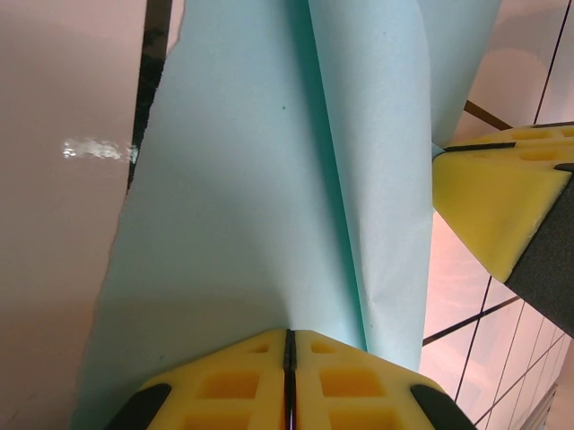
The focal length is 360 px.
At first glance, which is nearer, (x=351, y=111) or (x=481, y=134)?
(x=351, y=111)

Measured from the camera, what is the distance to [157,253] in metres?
0.065

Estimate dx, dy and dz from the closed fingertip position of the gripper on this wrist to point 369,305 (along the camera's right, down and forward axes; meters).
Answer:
(0.023, -0.009, 0.009)

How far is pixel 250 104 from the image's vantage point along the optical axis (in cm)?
6.9

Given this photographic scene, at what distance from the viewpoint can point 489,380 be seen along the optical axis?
10.17 inches

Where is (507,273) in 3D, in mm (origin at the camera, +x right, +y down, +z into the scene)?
(62, 16, 99)

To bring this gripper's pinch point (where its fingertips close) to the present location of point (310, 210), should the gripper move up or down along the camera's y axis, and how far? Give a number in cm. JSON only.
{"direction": "up", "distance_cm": 3.6}

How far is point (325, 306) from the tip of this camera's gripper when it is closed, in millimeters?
16

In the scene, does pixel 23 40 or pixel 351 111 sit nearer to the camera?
pixel 23 40

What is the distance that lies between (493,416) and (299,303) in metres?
0.308

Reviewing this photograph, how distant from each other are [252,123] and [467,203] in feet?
0.238

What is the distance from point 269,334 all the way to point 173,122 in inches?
2.10

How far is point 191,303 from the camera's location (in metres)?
0.072

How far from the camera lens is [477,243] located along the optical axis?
0.343 ft

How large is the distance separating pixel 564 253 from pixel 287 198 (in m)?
0.072

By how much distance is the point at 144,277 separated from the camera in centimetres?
6.4

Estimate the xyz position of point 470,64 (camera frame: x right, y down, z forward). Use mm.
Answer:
(66, -54, 125)

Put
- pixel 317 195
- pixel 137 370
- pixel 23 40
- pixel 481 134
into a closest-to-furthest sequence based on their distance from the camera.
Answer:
pixel 23 40 < pixel 137 370 < pixel 317 195 < pixel 481 134

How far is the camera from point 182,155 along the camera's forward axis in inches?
2.49

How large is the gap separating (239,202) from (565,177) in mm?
77

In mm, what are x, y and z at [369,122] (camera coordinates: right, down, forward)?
(18, -21, 77)

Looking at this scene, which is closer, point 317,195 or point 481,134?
point 317,195

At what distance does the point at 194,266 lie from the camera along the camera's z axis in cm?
7.1

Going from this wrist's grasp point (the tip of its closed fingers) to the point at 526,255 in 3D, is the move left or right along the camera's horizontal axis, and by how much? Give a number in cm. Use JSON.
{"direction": "right", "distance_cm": 6.4}

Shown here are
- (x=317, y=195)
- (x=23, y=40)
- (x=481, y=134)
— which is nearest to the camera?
(x=23, y=40)

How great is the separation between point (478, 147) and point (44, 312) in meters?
0.121

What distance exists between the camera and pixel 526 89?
16.6 centimetres
